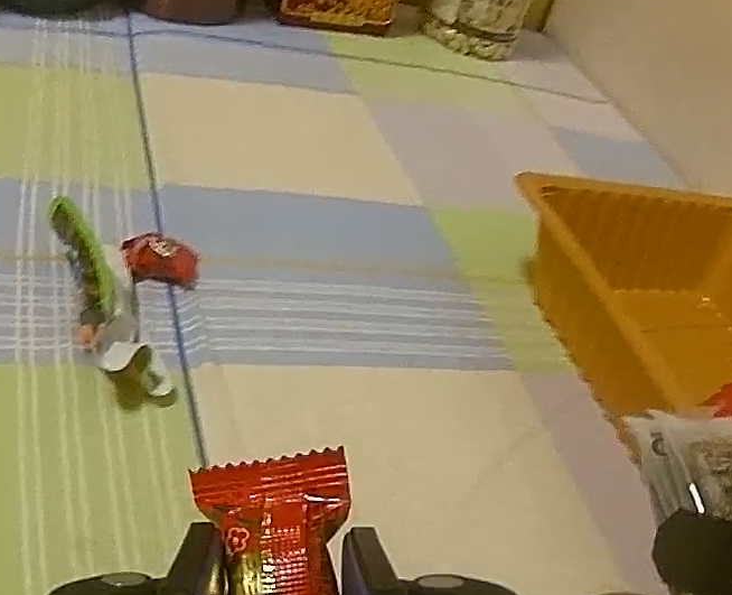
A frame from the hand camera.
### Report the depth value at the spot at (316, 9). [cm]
About 70.2 cm.

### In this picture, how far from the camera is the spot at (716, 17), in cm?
About 66.6 cm.

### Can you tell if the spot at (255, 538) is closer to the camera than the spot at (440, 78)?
Yes.

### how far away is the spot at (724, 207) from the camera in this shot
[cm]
About 53.6 cm.

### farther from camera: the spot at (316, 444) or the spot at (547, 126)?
The spot at (547, 126).

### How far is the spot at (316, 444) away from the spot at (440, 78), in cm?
About 43.9 cm.

